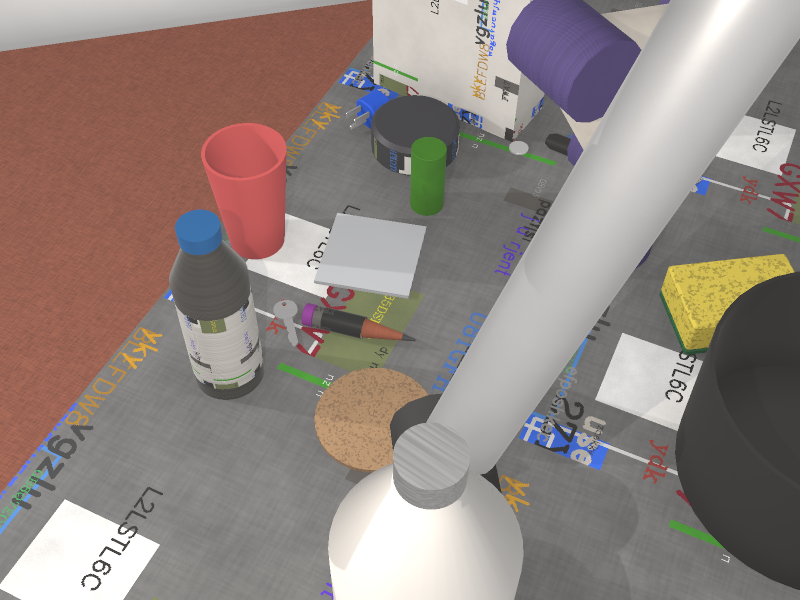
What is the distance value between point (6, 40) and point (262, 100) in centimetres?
192.0

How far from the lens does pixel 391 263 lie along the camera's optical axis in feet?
2.78

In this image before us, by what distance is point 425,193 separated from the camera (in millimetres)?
868

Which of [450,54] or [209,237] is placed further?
[450,54]

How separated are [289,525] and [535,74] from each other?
1.183 feet

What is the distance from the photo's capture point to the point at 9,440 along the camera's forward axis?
166.6cm

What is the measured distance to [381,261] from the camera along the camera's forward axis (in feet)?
2.78

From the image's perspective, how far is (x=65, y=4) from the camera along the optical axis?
351 millimetres

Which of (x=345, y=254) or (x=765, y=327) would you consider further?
(x=345, y=254)

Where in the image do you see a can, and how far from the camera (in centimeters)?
(410, 126), 91.6 centimeters

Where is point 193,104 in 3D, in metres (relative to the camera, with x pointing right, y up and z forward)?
(-0.477, 0.452, 2.236)

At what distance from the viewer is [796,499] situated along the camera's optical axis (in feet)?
1.95

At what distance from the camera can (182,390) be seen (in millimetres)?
766

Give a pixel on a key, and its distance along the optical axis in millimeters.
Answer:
(287, 318), 809 millimeters

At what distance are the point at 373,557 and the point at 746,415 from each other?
44.7 cm

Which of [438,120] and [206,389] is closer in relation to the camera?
[206,389]

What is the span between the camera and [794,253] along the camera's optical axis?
2.835ft

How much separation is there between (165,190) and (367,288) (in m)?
1.33

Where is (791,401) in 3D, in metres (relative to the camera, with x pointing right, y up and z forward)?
(0.307, -0.080, 0.759)
